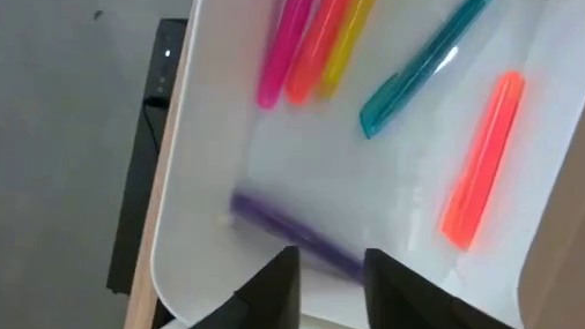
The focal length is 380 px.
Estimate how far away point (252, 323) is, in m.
0.063
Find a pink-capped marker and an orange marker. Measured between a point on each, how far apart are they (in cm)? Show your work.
Pink-capped marker: at (290, 31), depth ≈ 17.4 cm
Orange marker: at (467, 203), depth ≈ 18.2 cm
Difference across the image ≈ 11.8 cm
Depth difference = 18.2 - 17.4 = 0.8 cm
Straight-line distance = √(difference across the image² + depth difference²) = √(11.8² + 0.8²) = 11.8 cm
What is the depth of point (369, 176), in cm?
18.8
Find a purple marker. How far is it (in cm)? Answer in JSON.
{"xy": [249, 207], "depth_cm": 19.4}
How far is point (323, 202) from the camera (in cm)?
19.3
